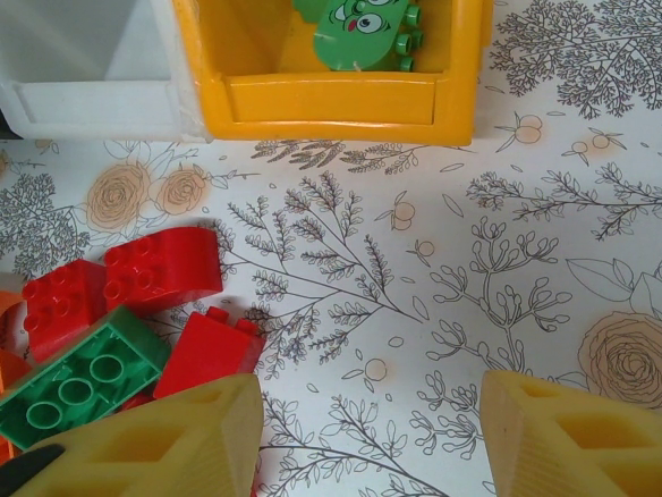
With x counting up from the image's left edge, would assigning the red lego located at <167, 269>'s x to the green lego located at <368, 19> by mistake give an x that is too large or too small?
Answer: too small
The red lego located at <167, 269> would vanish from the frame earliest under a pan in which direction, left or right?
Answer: right
